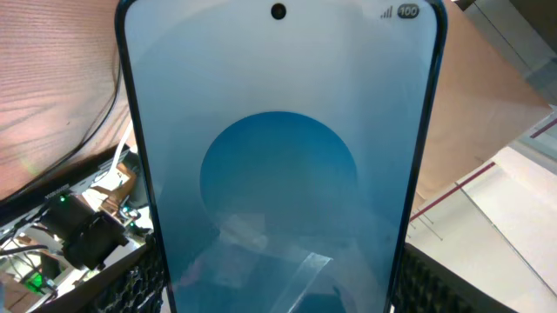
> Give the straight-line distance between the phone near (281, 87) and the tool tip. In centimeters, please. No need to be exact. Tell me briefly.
Distance from the claw tips to the phone near (281, 87) is estimated at 6 cm.
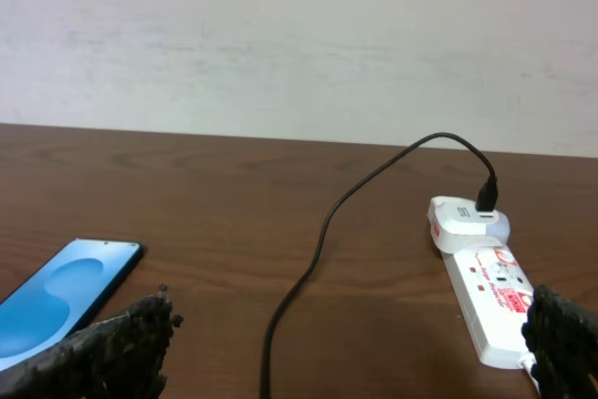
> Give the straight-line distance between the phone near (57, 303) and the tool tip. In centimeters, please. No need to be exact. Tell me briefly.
Distance from the claw tips to the phone near (57, 303) is estimated at 30 cm.
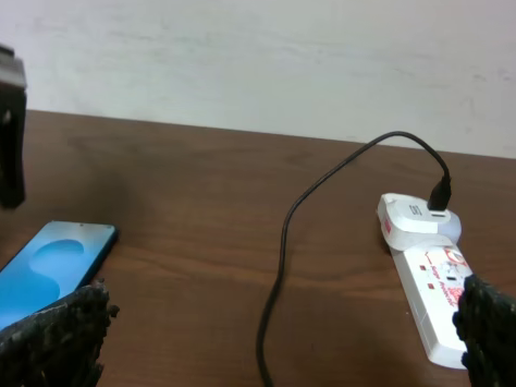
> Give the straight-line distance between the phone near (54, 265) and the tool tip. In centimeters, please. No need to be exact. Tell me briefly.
Distance from the claw tips to the phone near (54, 265) is estimated at 29 cm.
